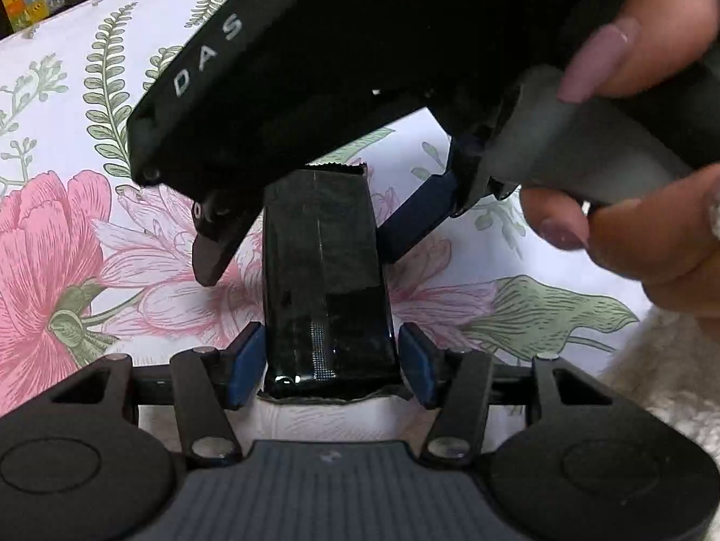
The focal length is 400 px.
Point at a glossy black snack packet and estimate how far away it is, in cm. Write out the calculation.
Location: (324, 271)
Opposite edges: (263, 284), (384, 284)
Size in the image = 384 - 263 = 121 px
Physical size ~ 4.8 cm
Depth = focal length * physical size / size in the image = 400 * 4.8 / 121 = 15.9 cm
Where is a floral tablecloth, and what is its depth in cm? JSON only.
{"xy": [55, 120], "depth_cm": 22.1}
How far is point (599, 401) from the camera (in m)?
0.067
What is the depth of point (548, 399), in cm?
7.0
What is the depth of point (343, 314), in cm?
15.2
